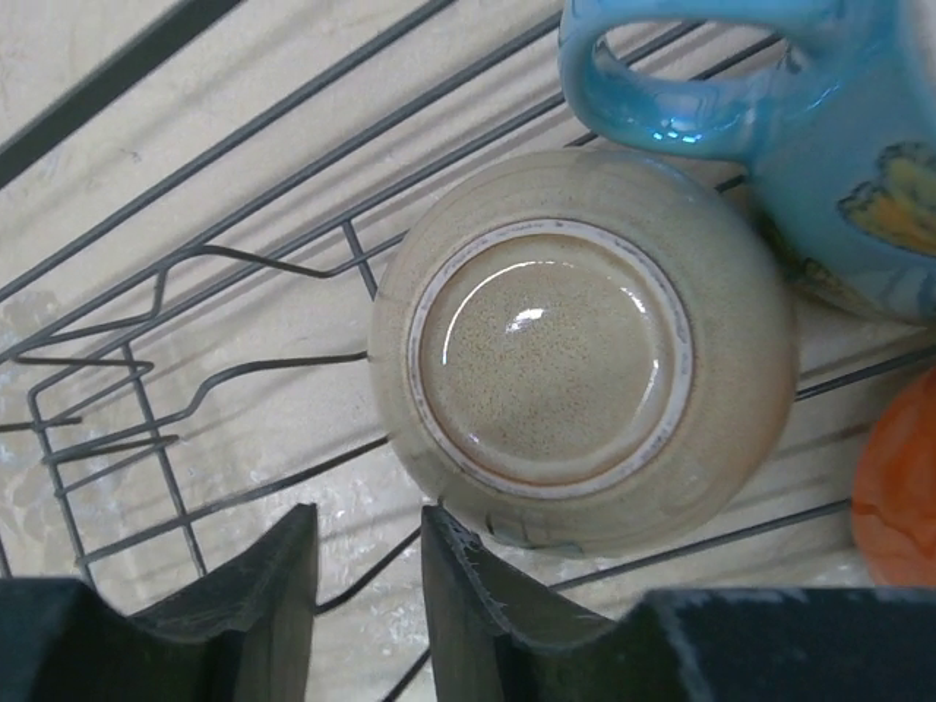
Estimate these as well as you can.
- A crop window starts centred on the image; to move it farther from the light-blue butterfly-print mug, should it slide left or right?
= left
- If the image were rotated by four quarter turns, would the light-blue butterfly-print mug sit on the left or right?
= right
